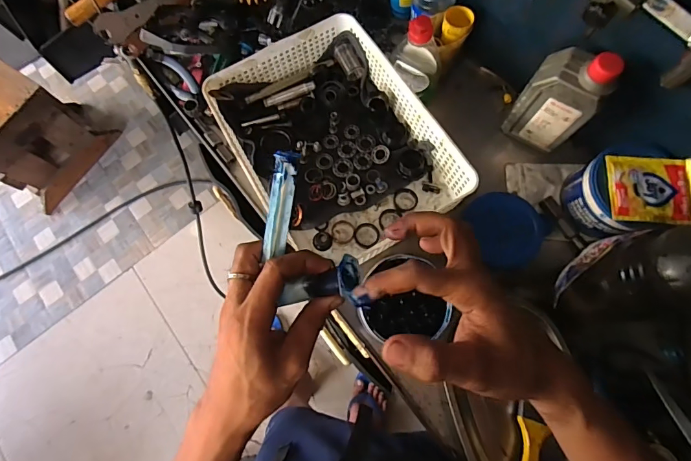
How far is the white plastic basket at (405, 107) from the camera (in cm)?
58.5
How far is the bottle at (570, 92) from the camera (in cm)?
52.4
